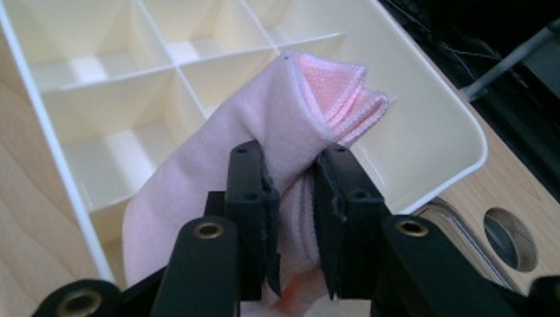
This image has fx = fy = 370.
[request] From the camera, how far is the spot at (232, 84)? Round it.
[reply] approx. 23 centimetres
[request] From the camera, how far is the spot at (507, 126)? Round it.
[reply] approx. 159 centimetres
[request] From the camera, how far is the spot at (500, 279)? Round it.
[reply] approx. 25 centimetres
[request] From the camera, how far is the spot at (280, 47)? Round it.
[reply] approx. 23 centimetres
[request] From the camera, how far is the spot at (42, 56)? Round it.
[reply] approx. 20 centimetres
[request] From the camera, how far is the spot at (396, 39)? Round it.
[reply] approx. 23 centimetres
